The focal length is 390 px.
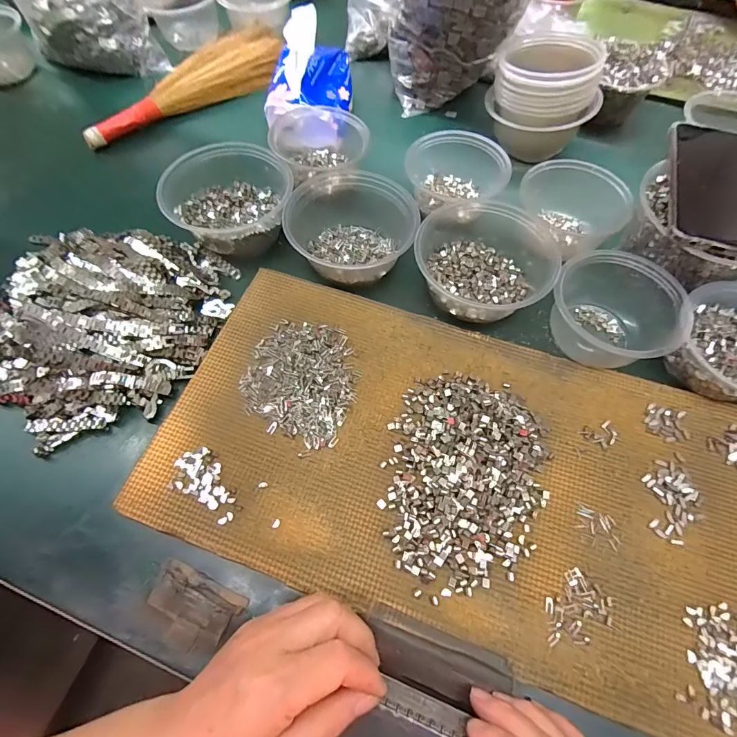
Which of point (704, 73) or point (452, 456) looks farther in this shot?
point (704, 73)

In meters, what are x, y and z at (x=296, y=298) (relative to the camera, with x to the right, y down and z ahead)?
(-0.075, -0.073, 0.409)

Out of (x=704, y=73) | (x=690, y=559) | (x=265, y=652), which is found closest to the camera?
(x=265, y=652)

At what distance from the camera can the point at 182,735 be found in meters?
0.20

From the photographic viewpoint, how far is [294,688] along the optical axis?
204 mm

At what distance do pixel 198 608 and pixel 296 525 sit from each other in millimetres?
88

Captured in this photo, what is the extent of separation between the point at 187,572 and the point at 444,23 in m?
0.64

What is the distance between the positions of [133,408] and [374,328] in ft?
0.78

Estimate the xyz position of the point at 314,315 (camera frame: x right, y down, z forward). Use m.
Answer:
(-0.055, -0.054, 0.401)

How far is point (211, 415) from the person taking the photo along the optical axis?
13.64 inches

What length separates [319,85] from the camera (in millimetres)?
504

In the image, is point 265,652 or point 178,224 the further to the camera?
point 178,224

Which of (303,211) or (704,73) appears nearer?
(303,211)

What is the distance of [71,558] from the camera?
0.30m

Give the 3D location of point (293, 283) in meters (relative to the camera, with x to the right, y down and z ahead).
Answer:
(-0.080, -0.091, 0.415)

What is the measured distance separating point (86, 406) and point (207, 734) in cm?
26.6

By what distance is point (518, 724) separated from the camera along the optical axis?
0.23 meters

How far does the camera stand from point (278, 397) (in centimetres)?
34.9

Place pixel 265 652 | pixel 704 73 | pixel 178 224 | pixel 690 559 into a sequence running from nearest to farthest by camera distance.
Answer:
1. pixel 265 652
2. pixel 690 559
3. pixel 178 224
4. pixel 704 73

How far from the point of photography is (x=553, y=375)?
37.3cm

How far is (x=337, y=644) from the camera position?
0.23m

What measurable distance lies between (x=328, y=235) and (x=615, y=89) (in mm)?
418

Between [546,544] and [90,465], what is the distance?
1.244ft
